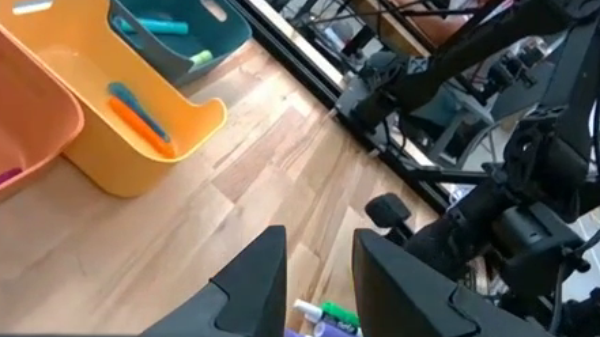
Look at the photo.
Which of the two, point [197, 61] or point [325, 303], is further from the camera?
point [197, 61]
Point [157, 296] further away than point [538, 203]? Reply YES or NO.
NO
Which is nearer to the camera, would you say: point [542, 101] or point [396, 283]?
point [396, 283]
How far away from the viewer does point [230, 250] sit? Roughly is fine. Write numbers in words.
forty-five centimetres
